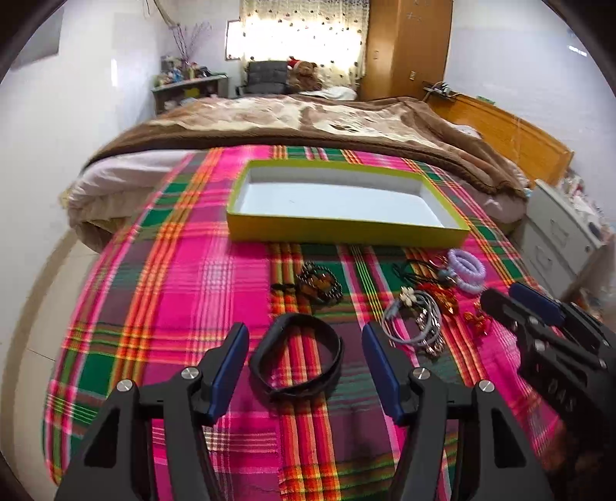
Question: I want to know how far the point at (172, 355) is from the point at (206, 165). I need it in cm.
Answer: Taking depth into account, the point at (172, 355) and the point at (206, 165) are 33.7 cm apart.

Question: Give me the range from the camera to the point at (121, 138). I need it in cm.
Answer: Along the camera's viewing axis, the point at (121, 138) is 54.0 cm out.

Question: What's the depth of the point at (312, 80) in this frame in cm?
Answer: The distance between the lens and the point at (312, 80) is 193.6 cm.

